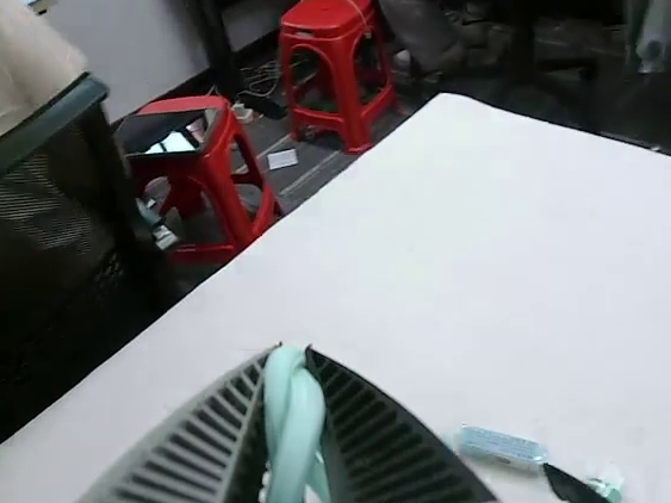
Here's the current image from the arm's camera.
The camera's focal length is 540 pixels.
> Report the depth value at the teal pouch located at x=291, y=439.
10.7 cm
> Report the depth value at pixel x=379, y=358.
42.8 cm
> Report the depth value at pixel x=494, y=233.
50.3 cm
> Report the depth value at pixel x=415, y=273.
47.8 cm
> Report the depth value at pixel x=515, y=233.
50.2 cm
